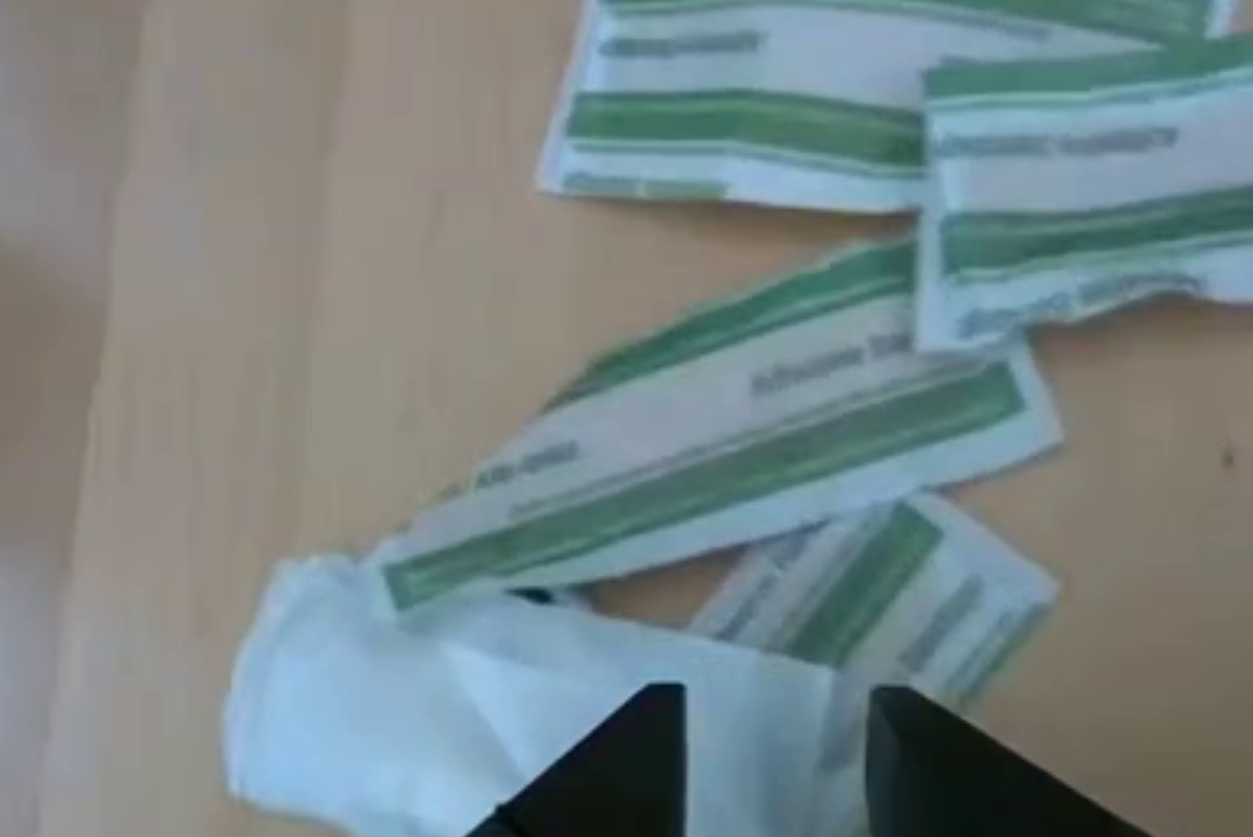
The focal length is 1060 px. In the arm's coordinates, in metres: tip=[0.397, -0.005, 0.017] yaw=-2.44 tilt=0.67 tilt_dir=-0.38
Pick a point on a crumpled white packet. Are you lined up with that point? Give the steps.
Crumpled white packet: pixel (418, 711)
Where the gripper would land, going straight down: (815, 749)
Gap right in the image ≈ -0.055 m
Gap up in the image ≈ 0.006 m
Image right, in the arm's axes = (cos(yaw), sin(yaw)) = (cos(-2.44), sin(-2.44)) = (-0.764, -0.645)
Image up, in the arm's axes = (-sin(yaw), cos(yaw)) = (0.645, -0.764)
Move = gap right × image right + gap up × image up = -0.055 × (-0.764, -0.645) + 0.006 × (0.645, -0.764) = (0.046, 0.031) m
New position = tip + move = (0.397, -0.005) + (0.046, 0.031) = (0.443, 0.026) m
Length of the move = √(0.046² + 0.031²) = 0.055 m
Lined up (within 0.02 m)? 0.055 ≥ 0.02, so no
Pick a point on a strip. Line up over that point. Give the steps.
Strip: pixel (903, 597)
Where the gripper would land, going straight down: (815, 749)
Gap right in the image ≈ 0.011 m
Gap up in the image ≈ 0.018 m
Image right, in the arm's axes = (cos(yaw), sin(yaw)) = (cos(-2.44), sin(-2.44)) = (-0.764, -0.645)
Image up, in the arm's axes = (-sin(yaw), cos(yaw)) = (0.645, -0.764)
Move = gap right × image right + gap up × image up = 0.011 × (-0.764, -0.645) + 0.018 × (0.645, -0.764) = (0.003, -0.021) m
New position = tip + move = (0.397, -0.005) + (0.003, -0.021) = (0.400, -0.026) m
Length of the move = √(0.003² + (-0.021)²) = 0.021 m
Lined up already (within 0.02 m)? 0.021 ≥ 0.02, so no
